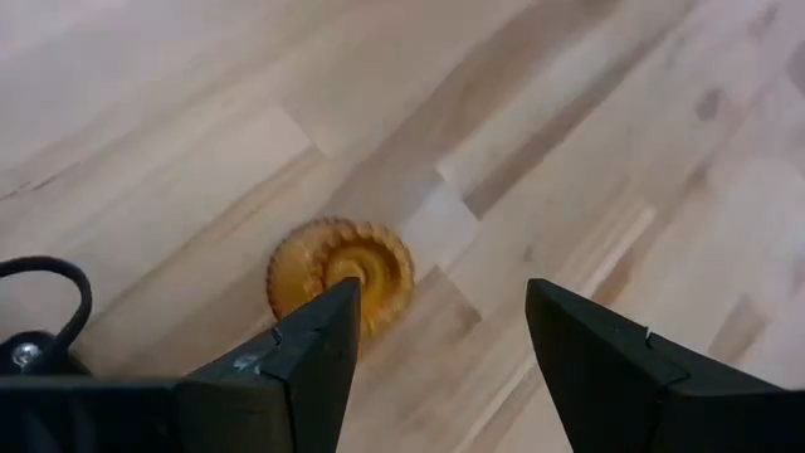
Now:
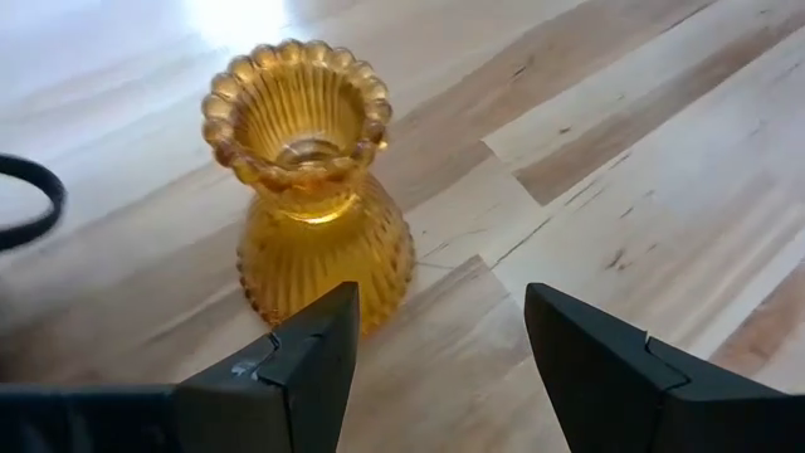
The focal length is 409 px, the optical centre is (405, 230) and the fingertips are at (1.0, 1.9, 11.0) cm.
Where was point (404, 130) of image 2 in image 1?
[371, 169]
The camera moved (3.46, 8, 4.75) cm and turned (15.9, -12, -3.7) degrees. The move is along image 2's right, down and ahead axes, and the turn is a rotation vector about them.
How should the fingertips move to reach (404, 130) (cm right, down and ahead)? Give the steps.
Same point in image 1: (371, 169)
Lens distortion: small
Corrected for the turn = (371, 169) rotated by (-15.9, 12, 3.7) degrees = (458, 284)
Parallax in y = 284 - 130 = 154 px
Pixels from centre = 284 - 230 = 54 px
Depth = (focal length * move down - pixels from centre * move ahead) / parallax = (409 * 8 - 54 * 4.75) / 154 = (3272 - 256.5) / 154 = 3015.5 / 154 = 19.6 cm
Right of the camera = (x - centre x) * depth / focal length = (404 - 405) * 19.6 / 409 = 0.0 cm
Down from the camera = (y - centre y) * depth / focal length = (130 - 230) * 19.6 / 409 = -4.8 cm
From the fingertips = (right, down, depth) - fingertips = (0.0, -4.8, 19.6) - (1.0, 1.9, 11.0) = (-1.0, -6.7, 8.6) cm
If I closed now, would that point be between the fingertips? no
